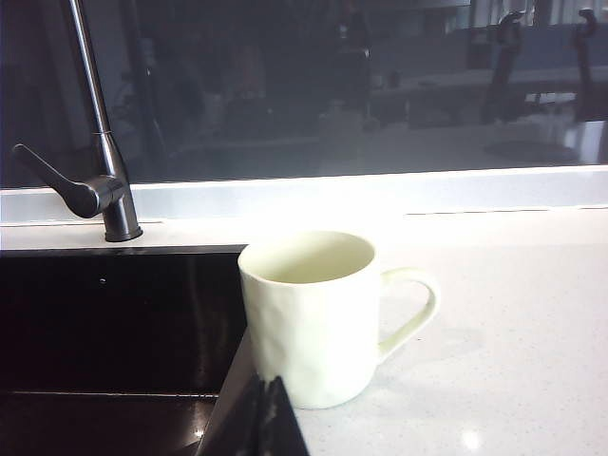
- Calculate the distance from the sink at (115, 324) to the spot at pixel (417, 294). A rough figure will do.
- Somewhere around 292 millimetres.
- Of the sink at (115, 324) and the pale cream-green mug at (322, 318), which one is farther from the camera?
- The sink, it's more distant.
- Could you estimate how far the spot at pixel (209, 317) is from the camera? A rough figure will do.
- Approximately 413 millimetres.
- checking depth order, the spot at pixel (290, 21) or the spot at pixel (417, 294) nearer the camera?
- Pretty sure it's the spot at pixel (417, 294).
